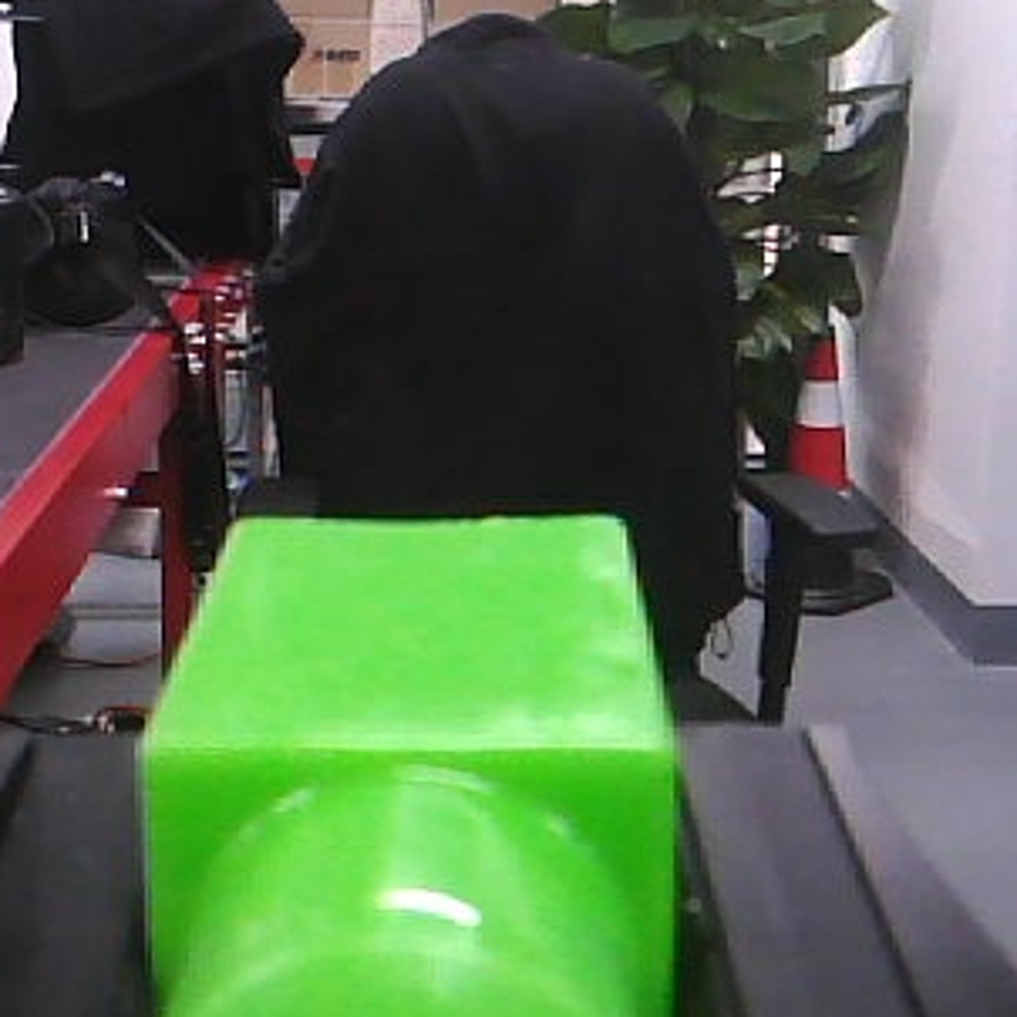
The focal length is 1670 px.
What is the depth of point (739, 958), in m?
0.09
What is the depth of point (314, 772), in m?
0.09
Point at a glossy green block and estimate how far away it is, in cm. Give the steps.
Position in the image: (409, 745)
Edge pixels: (149, 883), (675, 883)
Size in pixels = 675 - 149 = 526 px
Real size ≈ 2.9 cm
Depth = focal length * real size / size in pixels = 1670 * 2.9 / 526 = 9.2 cm
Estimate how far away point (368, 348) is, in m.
1.88
